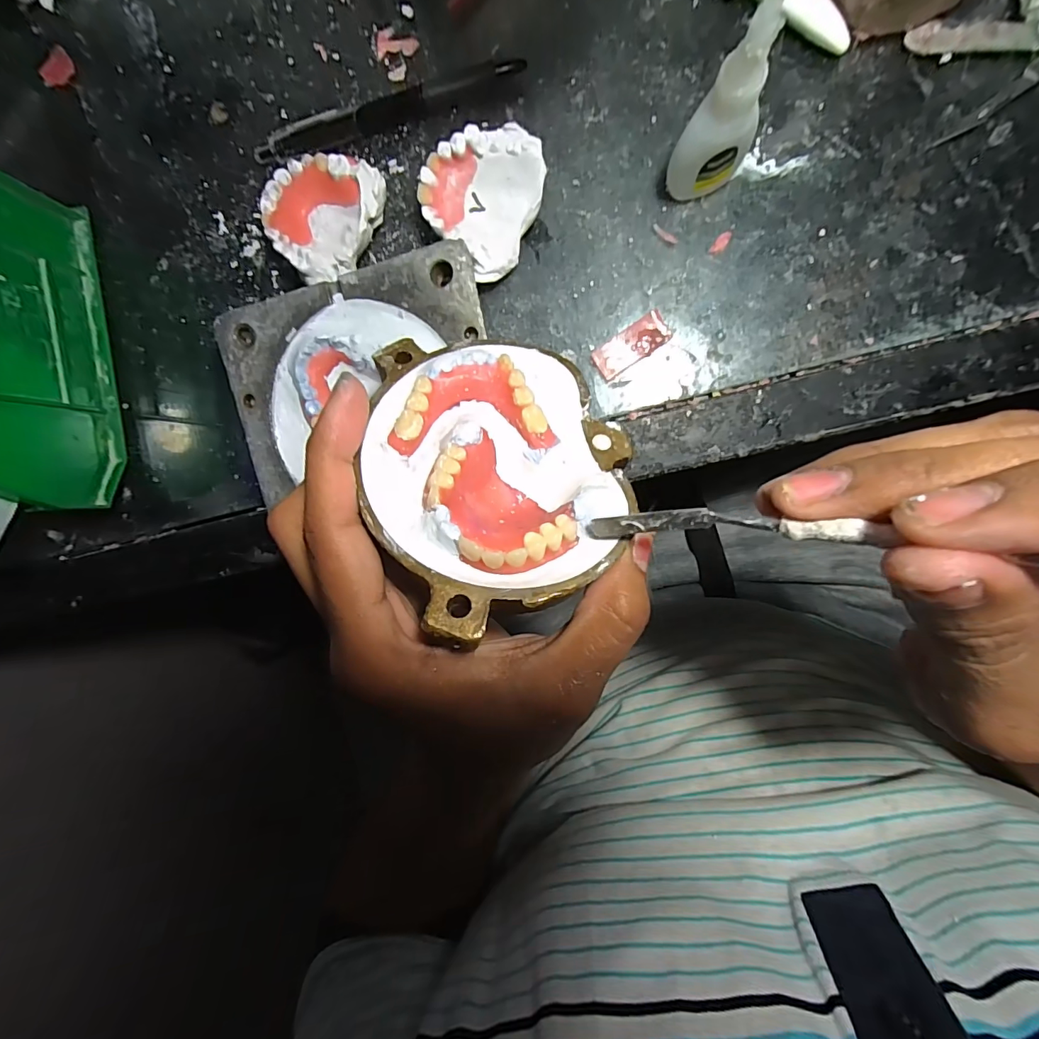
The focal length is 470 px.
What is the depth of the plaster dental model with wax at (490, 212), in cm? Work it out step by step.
Opposite edges: (477, 125), (477, 283)
Real size across the line of sight ≈ 7.8 cm
Size in the image = 283 - 125 = 158 px
Distance from the camera = focal length * real size / size in the image = 470 * 7.8 / 158 = 23.2 cm
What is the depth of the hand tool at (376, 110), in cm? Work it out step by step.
Opposite edges: (257, 153), (522, 70)
Real size across the line of sight ≈ 14.1 cm
Size in the image = sqrt((522 - 257)^2 + (153 - 70)^2) = 278 px
Distance from the camera = focal length * real size / size in the image = 470 * 14.1 / 278 = 23.8 cm
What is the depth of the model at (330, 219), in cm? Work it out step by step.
Opposite edges: (323, 153), (323, 282)
Real size across the line of sight ≈ 6.6 cm
Size in the image = 282 - 153 = 129 px
Distance from the camera = focal length * real size / size in the image = 470 * 6.6 / 129 = 24.0 cm
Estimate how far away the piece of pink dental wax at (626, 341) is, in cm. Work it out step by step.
Opposite edges: (597, 369), (665, 322)
Real size across the line of sight ≈ 4.2 cm
Size in the image = sqrt((665 - 597)^2 + (369 - 322)^2) = 83 px
Distance from the camera = focal length * real size / size in the image = 470 * 4.2 / 83 = 23.8 cm
